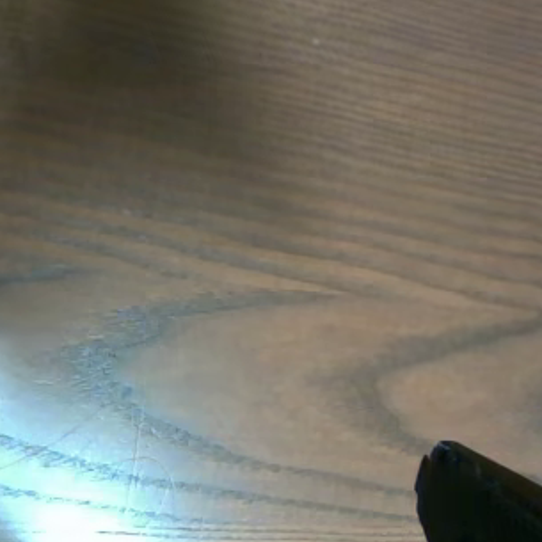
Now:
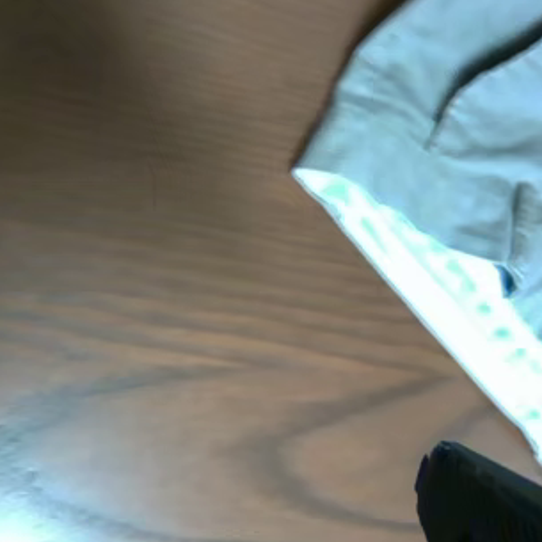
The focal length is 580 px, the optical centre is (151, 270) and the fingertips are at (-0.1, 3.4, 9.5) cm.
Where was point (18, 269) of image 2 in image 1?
[115, 184]
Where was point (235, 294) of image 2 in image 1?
[337, 218]
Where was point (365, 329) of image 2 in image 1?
[474, 262]
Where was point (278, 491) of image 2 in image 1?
[374, 425]
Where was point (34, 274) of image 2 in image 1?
[129, 190]
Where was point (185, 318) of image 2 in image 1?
[284, 242]
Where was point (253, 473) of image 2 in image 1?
[349, 405]
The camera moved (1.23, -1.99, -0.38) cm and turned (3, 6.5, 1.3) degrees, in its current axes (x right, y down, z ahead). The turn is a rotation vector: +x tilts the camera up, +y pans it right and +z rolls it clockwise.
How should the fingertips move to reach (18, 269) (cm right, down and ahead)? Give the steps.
Match in image 1: (115, 184)
Lens distortion: small
Corrected for the turn = (115, 184) rotated by (-3, -6.5, -1.3) degrees = (47, 215)
Parallax in y = 215 - 269 = -54 px
Pixels from centre = 215 - 270 = -55 px
Depth = (focal length * move down - pixels from centre * move ahead) / parallax = (580 * (-1.99) - (-55) * (-0.38)) / (-54) = (-1154.2 - 20.9) / (-54) = -1175.1 / (-54) = 21.8 cm
Right of the camera = (x - centre x) * depth / focal length = (18 - 151) * 21.8 / 580 = -5.0 cm
Down from the camera = (y - centre y) * depth / focal length = (269 - 270) * 21.8 / 580 = 0.0 cm
From the fingertips = (right, down, depth) - fingertips = (-5.0, 0.0, 21.8) - (-0.1, 3.4, 9.5) = (-4.9, -3.4, 12.3) cm
If I closed now, would that point be between the fingertips? no
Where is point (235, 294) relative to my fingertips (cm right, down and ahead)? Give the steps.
Match in image 1: (337, 218)
Lens distortion: small
Corrected for the turn = (337, 218) rotated by (-3, -6.5, -1.3) degrees = (265, 246)
Parallax in y = 246 - 294 = -48 px
Pixels from centre = 246 - 270 = -24 px
Depth = (focal length * move down - pixels from centre * move ahead) / parallax = (580 * (-1.99) - (-24) * (-0.38)) / (-48) = (-1154.2 - 9.12) / (-48) = -1163.32 / (-48) = 24.2 cm
Right of the camera = (x - centre x) * depth / focal length = (235 - 151) * 24.2 / 580 = 3.5 cm
Down from the camera = (y - centre y) * depth / focal length = (294 - 270) * 24.2 / 580 = 1.0 cm
From the fingertips = (right, down, depth) - fingertips = (3.5, 1.0, 24.2) - (-0.1, 3.4, 9.5) = (3.6, -2.4, 14.7) cm
If I closed now, would that point be between the fingertips? no
